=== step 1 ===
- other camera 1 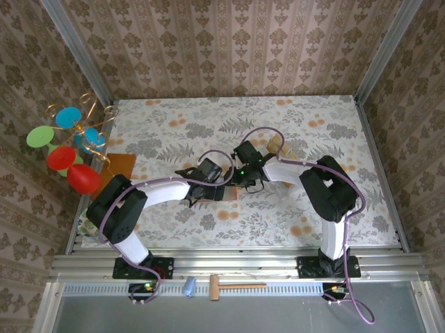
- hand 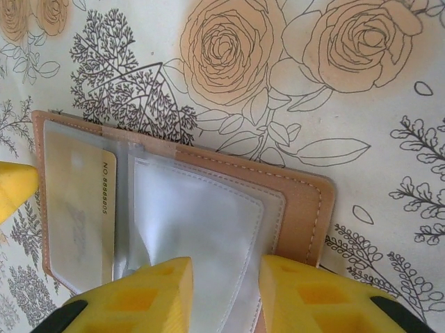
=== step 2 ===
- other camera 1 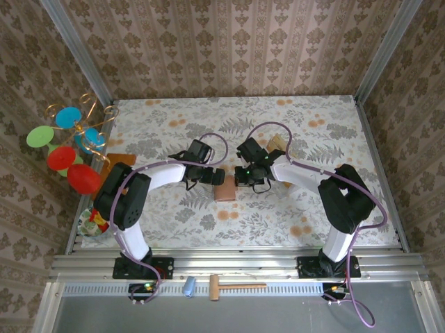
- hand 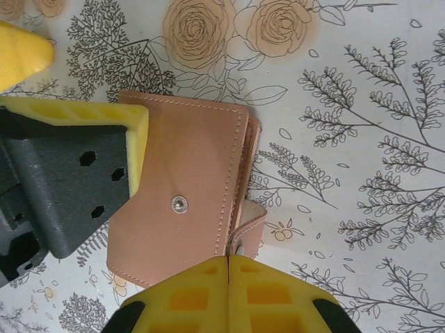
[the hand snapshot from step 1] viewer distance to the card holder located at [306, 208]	8.6 centimetres
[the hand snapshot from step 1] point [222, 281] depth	10.6 centimetres
